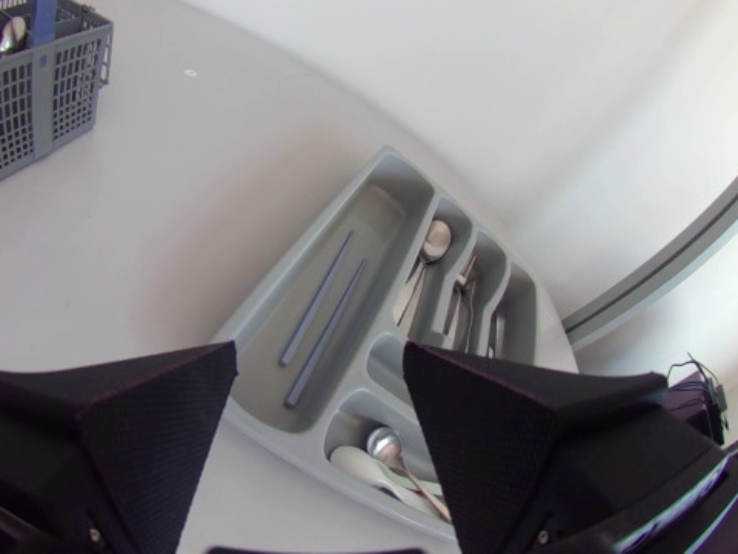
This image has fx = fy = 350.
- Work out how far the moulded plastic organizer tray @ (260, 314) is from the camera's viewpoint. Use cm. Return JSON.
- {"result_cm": 23.6}
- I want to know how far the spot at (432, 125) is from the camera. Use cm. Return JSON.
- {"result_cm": 64.4}
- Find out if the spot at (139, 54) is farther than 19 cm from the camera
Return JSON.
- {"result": true}
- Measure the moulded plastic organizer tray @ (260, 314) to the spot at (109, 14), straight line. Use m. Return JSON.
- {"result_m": 0.635}
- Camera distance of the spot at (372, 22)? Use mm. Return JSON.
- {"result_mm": 526}
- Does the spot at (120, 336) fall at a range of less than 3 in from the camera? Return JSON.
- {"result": false}
